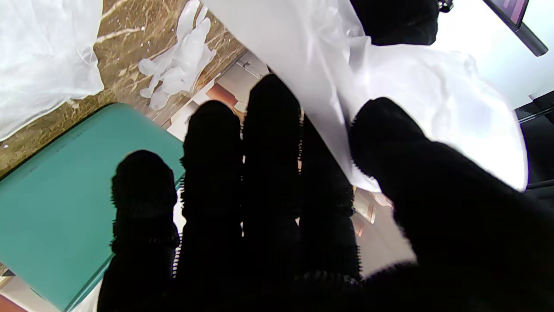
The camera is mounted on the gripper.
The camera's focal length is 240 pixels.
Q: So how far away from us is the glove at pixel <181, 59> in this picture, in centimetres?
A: Maybe 39.9 centimetres.
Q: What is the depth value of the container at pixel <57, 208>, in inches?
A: About 10.0 inches.
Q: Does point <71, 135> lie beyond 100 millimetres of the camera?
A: Yes
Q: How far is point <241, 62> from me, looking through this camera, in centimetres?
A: It's about 90.5 centimetres away.
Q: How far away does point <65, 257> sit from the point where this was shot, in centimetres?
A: It's roughly 24.2 centimetres from the lens.
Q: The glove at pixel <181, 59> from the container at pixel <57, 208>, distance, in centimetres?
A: roughly 27.3 centimetres
